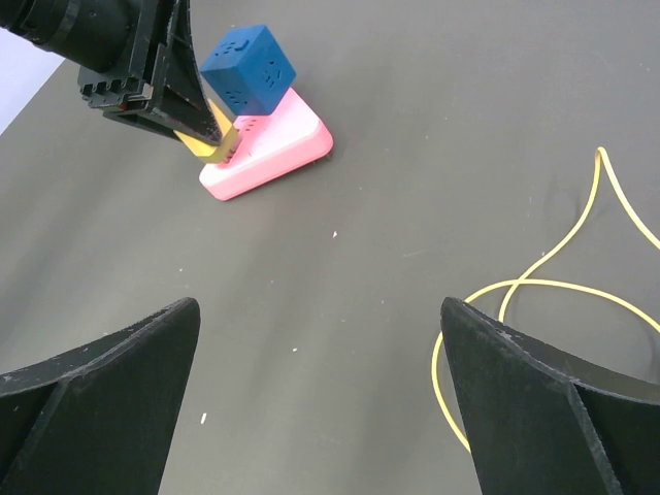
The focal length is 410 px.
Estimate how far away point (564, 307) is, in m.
0.28
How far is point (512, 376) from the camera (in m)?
0.09
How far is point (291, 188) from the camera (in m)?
0.40
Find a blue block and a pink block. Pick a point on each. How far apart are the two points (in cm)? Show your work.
Blue block: at (249, 71), depth ~ 37.0 cm
Pink block: at (281, 141), depth ~ 37.5 cm
Gap across the image ~ 7.0 cm
Depth gap = 37.5 - 37.0 = 0.5 cm
Total distance = sqrt(gap across the image**2 + depth gap**2) = sqrt(7.0**2 + 0.5**2) = 7.0 cm
